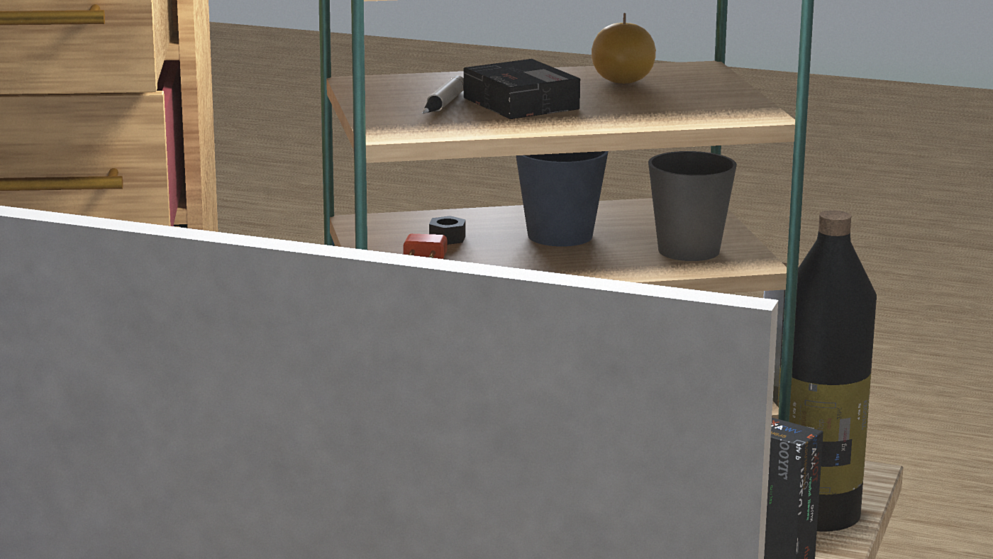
Input: Could you tell me how far apart the cup at (691, 202) and the charger at (425, 245) really are? [feet]
Output: about 0.8 feet
Input: Based on this photo, what's the distance between the box at (521, 89) and the bottle at (834, 365)? [feet]
Output: about 1.4 feet
Input: Along the viewing direction, how far away is the charger at (425, 245)? [feet]
Output: about 6.1 feet
Input: What's the range from the camera to the spot at (830, 511)? [feet]
Output: about 6.6 feet
Input: Tell me if the bottle at (834, 365) is nearer to the camera than 20 feet. Yes or no?
Output: yes
Input: Estimate the camera's range to the cup at (691, 202). [feet]
Output: about 6.1 feet
Input: Could you estimate how far the box at (521, 89) is from the camera? [feet]
Output: about 5.9 feet
